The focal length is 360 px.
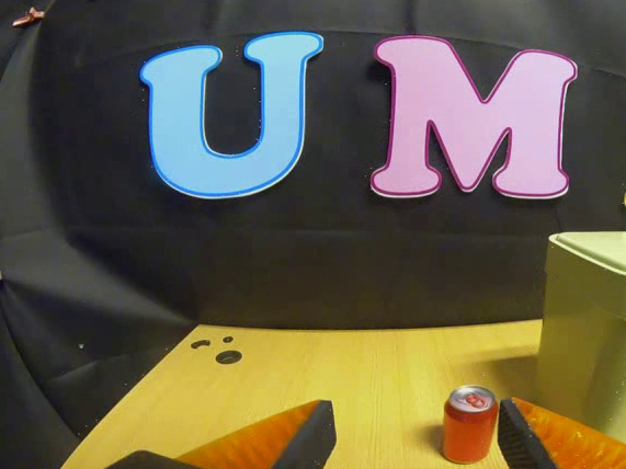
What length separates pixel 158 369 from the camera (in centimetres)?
61.6

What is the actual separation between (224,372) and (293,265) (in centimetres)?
26.6

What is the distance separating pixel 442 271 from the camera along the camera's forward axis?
605mm

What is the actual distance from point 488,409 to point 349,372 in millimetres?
312

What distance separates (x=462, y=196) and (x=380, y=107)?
0.712ft

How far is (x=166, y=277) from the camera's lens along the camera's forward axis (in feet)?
2.298

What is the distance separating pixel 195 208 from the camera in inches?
24.52

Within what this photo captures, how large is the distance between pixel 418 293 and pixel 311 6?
2.053 feet

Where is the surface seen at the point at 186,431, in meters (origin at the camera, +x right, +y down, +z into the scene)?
(-0.215, 0.320, 0.431)

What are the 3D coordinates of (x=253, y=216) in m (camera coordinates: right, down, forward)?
(-0.106, -0.036, 0.616)

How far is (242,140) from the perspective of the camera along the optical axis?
564 millimetres

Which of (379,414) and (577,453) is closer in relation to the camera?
(577,453)

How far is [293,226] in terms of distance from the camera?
613 millimetres

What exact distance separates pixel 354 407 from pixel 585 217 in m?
0.570

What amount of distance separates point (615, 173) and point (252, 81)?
68.8 centimetres

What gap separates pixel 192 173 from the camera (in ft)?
1.936

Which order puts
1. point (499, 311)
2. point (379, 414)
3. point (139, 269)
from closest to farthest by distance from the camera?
1. point (379, 414)
2. point (499, 311)
3. point (139, 269)

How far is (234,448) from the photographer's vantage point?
0.104 meters

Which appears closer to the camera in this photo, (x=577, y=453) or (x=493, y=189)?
(x=577, y=453)

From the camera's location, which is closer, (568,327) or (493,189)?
(568,327)

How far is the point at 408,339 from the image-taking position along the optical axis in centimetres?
66.4

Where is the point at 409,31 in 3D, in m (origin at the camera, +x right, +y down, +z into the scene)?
(0.130, -0.384, 0.475)

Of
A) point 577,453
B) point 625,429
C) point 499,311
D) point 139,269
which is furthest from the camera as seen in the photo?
point 139,269
